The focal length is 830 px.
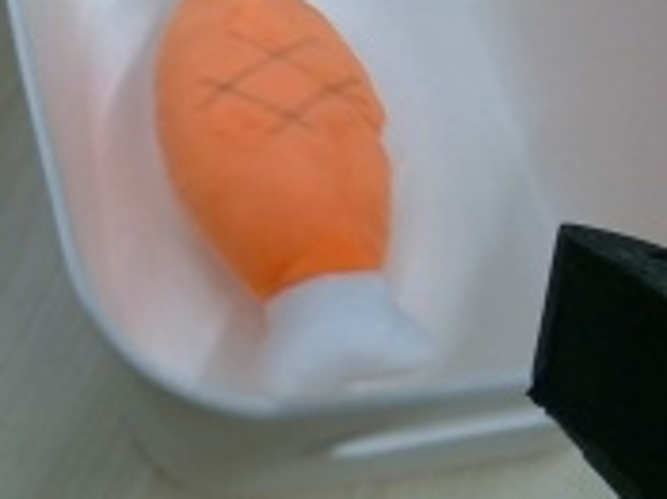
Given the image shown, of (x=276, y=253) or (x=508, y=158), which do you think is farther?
(x=508, y=158)

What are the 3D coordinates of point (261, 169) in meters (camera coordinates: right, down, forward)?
(-0.023, -0.025, 0.258)

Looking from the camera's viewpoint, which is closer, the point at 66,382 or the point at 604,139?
the point at 66,382

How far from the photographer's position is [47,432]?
26.4 cm

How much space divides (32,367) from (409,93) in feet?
0.583

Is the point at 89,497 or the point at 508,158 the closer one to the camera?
the point at 89,497

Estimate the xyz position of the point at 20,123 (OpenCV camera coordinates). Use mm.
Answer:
(-122, -49, 305)

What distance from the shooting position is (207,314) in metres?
0.285

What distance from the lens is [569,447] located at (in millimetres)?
295

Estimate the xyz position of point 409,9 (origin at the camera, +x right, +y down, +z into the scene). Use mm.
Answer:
(29, -99, 351)

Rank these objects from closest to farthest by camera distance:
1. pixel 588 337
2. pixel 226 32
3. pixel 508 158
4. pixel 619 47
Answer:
pixel 588 337 → pixel 226 32 → pixel 619 47 → pixel 508 158

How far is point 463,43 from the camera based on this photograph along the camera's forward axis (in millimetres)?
347

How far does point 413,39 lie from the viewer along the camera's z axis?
0.345 meters

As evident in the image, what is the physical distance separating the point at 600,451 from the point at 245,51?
204mm

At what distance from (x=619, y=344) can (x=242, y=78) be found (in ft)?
0.643

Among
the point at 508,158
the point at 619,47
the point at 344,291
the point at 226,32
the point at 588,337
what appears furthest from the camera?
the point at 508,158

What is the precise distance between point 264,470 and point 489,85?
0.574ft

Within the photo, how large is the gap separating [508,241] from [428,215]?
29mm

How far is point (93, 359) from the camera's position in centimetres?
27.6

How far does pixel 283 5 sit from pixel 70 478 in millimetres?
176

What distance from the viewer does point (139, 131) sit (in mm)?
306

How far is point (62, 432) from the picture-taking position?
265 millimetres

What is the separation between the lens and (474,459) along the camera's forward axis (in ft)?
0.943
